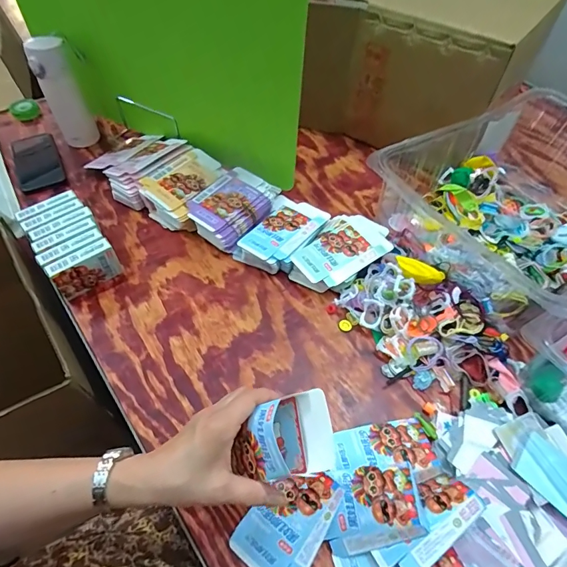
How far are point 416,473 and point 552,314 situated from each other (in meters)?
0.24

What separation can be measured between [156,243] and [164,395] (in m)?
0.28

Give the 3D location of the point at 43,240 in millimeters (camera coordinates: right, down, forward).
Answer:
(-356, -64, 590)

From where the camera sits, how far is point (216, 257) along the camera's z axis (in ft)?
2.18

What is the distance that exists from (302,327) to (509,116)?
0.53 metres

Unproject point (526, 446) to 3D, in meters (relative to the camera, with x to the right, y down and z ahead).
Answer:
(0.295, 0.197, 0.482)

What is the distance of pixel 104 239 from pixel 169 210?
0.399 feet

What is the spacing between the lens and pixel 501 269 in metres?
0.62

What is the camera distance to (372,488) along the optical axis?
16.84 inches

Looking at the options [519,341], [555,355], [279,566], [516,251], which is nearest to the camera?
[279,566]

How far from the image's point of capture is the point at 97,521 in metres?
0.47

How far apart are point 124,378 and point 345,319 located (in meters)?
0.32

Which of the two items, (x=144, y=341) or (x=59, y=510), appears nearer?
(x=59, y=510)

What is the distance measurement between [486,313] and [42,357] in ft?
2.60

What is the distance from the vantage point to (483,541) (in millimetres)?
427

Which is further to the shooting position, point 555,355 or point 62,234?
point 62,234

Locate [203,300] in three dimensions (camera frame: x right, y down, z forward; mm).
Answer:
(-123, 26, 615)

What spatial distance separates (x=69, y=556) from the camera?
0.40 m

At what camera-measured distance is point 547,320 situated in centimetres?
46.6

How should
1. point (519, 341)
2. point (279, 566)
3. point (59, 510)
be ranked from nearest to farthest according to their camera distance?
point (59, 510) → point (279, 566) → point (519, 341)

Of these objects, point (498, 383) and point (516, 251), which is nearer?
point (498, 383)

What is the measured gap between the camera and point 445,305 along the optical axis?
1.832 feet

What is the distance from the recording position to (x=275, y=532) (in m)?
0.42
